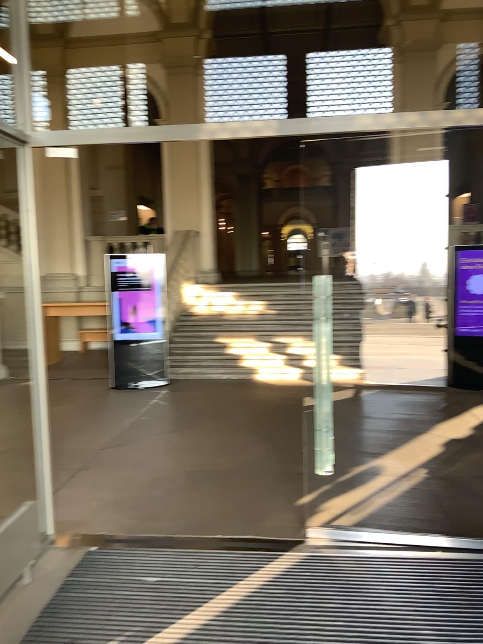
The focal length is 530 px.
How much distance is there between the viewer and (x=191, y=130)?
2990 mm

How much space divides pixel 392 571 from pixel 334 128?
229 cm

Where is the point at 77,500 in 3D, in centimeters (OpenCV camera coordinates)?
(-110, 126, 363)

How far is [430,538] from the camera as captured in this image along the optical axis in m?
3.02

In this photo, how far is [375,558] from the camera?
2857 millimetres

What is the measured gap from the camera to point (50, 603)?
2535 mm

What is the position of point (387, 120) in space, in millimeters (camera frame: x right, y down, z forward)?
(752, -994, 2736)

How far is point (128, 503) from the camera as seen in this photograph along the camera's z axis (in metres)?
3.60

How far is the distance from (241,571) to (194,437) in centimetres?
226

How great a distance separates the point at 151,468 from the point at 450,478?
2.25 metres

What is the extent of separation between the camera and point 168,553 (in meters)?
2.96

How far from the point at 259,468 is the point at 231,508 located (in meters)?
0.74

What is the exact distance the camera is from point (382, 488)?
3742 mm

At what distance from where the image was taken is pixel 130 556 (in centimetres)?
294

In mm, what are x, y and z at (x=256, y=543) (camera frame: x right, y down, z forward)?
(92, 1303, 3051)

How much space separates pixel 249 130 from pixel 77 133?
3.09ft

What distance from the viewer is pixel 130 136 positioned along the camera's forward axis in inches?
117
